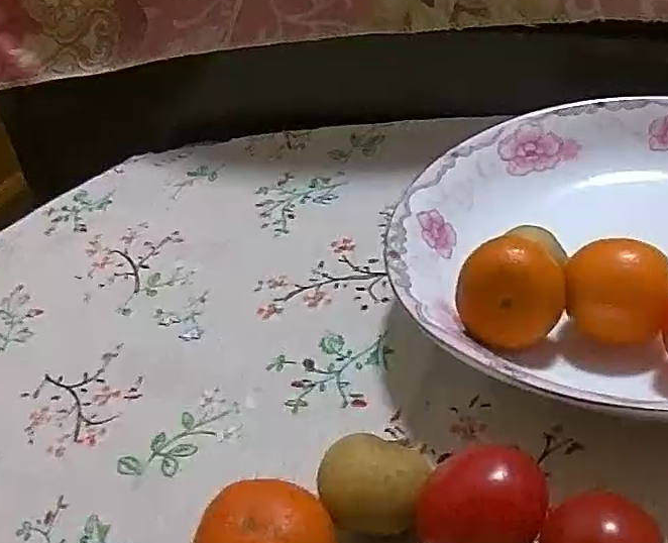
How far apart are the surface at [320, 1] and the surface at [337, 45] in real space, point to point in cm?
2.6 cm.
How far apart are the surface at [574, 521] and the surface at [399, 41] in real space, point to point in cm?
27.7 cm.
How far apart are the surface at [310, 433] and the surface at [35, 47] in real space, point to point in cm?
37.4 cm.
